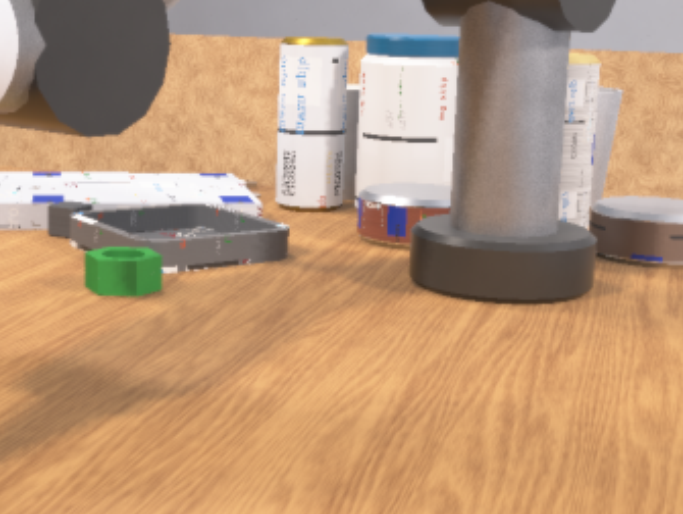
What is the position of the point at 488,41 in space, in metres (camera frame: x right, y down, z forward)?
(0.082, -0.121, 0.745)

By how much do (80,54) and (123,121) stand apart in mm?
40

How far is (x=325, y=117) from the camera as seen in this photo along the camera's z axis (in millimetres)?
1012

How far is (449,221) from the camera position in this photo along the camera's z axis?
0.791 m

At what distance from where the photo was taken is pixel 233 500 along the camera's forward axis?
44.8 centimetres

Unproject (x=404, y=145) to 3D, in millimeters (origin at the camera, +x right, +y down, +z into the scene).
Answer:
(47, -83, 983)

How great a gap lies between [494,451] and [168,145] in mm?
1045

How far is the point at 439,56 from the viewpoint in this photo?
0.976 meters

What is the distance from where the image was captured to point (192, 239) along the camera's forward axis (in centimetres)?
80.0

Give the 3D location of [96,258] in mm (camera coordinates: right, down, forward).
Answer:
(-137, 1, 730)

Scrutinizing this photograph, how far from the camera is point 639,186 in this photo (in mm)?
1386

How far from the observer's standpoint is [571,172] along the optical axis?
852 millimetres

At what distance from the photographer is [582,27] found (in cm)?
73.9

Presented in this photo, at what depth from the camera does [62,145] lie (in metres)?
1.534
